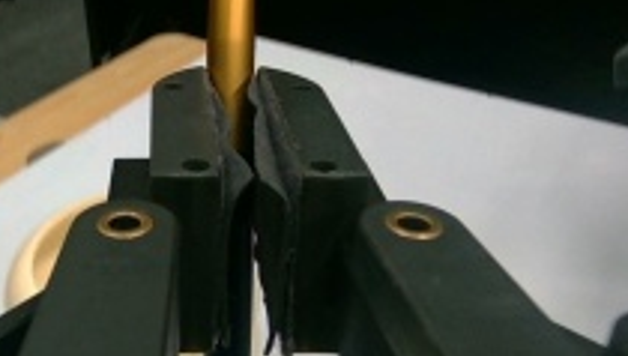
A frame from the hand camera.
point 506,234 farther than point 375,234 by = 36.2 cm
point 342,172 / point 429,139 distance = 45.5 cm
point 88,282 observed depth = 6.4 cm
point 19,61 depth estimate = 208.7 cm
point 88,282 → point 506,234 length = 40.1 cm
